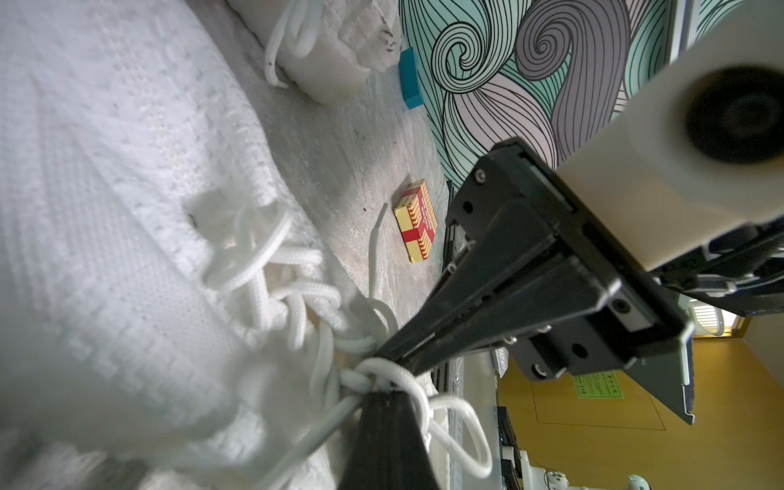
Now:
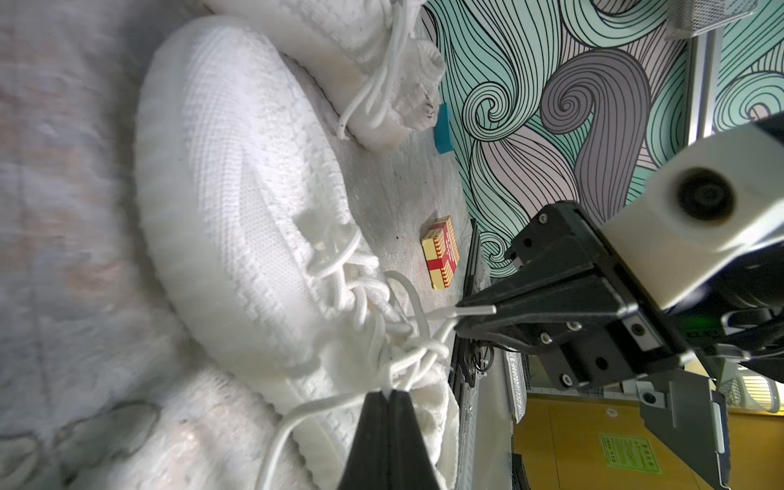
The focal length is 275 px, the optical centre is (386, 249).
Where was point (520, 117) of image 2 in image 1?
[493, 63]
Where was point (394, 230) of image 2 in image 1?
[360, 201]
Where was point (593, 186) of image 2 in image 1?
[571, 137]
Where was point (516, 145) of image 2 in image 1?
[490, 95]
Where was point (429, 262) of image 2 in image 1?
[404, 234]
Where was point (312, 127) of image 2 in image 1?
[202, 54]
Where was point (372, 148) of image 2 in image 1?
[320, 98]
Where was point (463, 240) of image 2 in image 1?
[440, 204]
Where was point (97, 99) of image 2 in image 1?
out of view
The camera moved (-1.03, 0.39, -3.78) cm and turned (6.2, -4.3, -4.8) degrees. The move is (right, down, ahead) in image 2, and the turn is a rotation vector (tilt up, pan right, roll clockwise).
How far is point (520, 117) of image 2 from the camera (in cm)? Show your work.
In image 1: (493, 63)
Lens distortion: small, but non-square pixels can throw off triangulation
Estimated depth ≈ 60.2 cm
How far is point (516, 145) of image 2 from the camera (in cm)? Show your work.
In image 1: (490, 95)
Lens distortion: small, but non-square pixels can throw off triangulation
Estimated depth ≈ 63.1 cm
